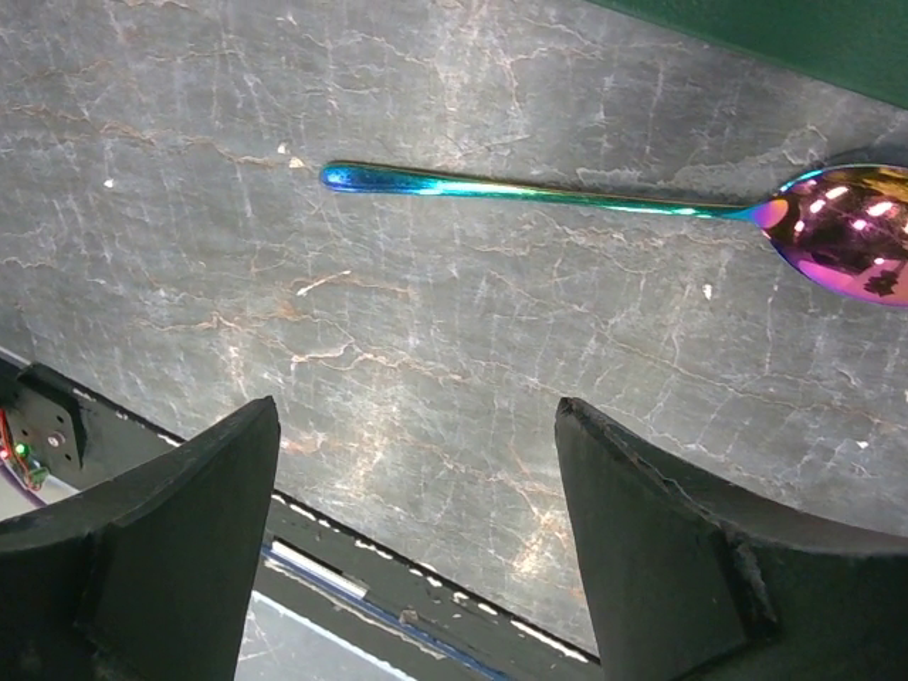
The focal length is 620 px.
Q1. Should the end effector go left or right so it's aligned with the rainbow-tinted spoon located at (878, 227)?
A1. Looks like right.

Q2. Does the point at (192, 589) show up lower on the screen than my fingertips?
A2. Yes.

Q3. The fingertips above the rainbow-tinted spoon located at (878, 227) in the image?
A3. No.

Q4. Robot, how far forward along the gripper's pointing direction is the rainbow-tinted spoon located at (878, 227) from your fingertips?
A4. 0.042 meters ahead.

